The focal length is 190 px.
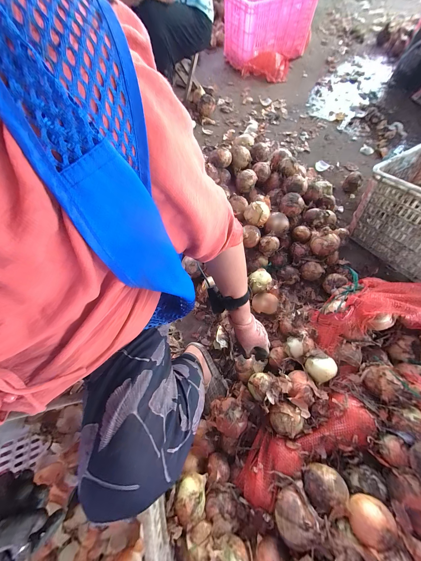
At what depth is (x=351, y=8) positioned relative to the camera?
4.382 ft

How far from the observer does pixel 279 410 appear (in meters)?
0.47

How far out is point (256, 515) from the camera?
0.41 m

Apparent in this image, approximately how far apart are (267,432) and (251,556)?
0.657 feet

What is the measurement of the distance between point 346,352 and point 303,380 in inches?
5.45

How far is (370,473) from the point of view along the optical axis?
1.313ft

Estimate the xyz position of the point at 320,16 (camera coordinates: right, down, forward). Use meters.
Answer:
(0.718, -1.728, 1.252)

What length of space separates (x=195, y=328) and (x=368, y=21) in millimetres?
2265

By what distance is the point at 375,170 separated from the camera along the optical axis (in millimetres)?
607

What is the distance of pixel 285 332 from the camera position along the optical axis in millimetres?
604

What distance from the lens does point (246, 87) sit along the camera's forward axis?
1177mm

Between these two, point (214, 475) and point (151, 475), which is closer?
point (151, 475)

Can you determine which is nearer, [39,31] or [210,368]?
[39,31]

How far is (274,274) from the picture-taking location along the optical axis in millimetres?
741

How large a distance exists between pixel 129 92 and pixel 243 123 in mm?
1270

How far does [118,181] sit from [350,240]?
0.93 meters

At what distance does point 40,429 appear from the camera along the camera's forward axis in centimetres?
46.7

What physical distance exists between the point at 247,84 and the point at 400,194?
1.18m

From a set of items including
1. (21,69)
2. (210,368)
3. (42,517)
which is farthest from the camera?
(210,368)

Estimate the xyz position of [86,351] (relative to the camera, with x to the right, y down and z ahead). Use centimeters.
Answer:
(-13.0, 7.4, 20.1)

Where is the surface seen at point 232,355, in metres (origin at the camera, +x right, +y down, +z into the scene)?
(0.072, 0.249, 0.634)

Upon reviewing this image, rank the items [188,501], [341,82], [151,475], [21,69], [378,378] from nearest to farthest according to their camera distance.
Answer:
[21,69]
[151,475]
[188,501]
[378,378]
[341,82]

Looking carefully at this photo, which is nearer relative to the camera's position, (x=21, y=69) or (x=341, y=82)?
(x=21, y=69)
